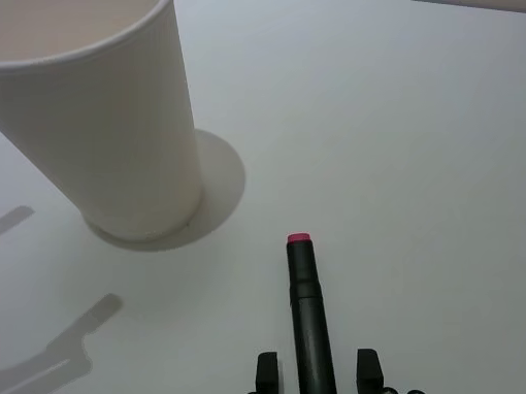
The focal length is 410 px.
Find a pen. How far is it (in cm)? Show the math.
Location: (310, 310)
Opposite edges: (295, 344), (328, 340)
Span in the image = √((328 - 295)² + (344 - 340)²) = 33 px
Actual span ≈ 1.5 cm
Depth = focal length · actual span / span in the image = 410 · 1.5 / 33 = 18.6 cm
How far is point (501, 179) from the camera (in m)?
0.249
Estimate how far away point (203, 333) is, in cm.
19.4
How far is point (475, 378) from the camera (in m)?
0.192
